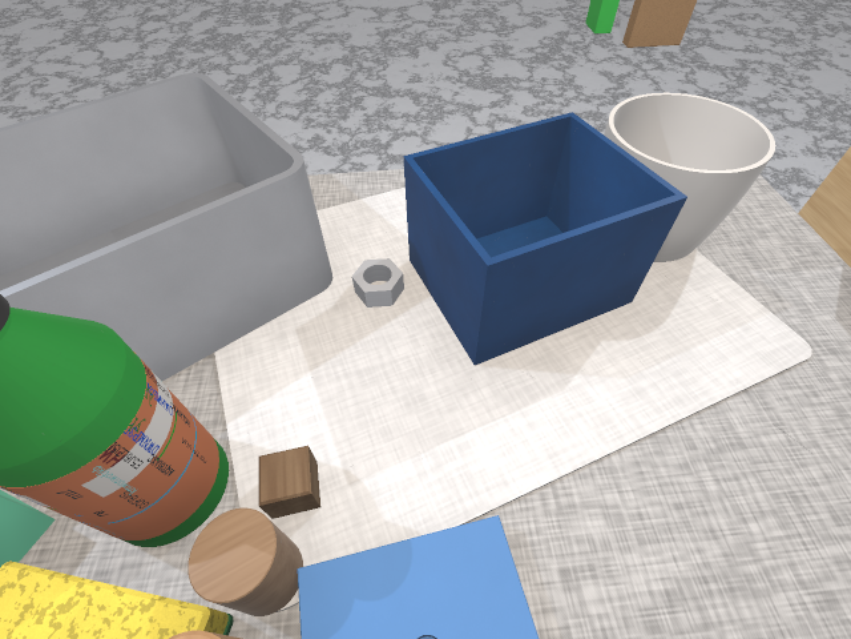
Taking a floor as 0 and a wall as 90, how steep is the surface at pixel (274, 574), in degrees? 89
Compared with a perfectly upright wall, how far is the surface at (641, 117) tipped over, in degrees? 2
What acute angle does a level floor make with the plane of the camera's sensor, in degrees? 39
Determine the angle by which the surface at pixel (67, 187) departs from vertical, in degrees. 0
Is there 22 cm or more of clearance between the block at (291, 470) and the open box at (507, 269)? No.
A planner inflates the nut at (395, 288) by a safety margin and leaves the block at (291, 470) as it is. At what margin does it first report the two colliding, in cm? 12
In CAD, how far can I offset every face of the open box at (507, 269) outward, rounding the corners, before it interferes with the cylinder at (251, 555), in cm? 14
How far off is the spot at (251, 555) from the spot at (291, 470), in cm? 5
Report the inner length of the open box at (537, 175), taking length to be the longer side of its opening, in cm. 12
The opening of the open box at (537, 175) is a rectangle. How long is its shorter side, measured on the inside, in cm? 10
